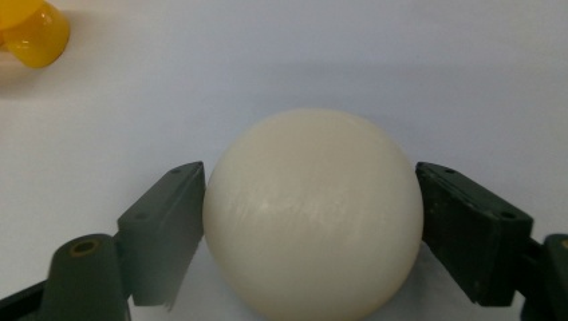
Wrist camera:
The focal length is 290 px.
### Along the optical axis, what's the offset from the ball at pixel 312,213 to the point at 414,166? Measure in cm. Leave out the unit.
5.4

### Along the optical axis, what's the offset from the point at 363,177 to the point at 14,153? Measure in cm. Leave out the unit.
8.1

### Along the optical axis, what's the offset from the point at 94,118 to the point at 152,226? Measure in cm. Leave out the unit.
-9.6

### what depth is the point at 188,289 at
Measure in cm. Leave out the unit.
11.5

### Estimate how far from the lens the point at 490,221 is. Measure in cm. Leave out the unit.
6.4

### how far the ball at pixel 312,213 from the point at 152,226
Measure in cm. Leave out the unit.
3.7

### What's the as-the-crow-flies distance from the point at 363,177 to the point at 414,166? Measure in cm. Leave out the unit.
6.1

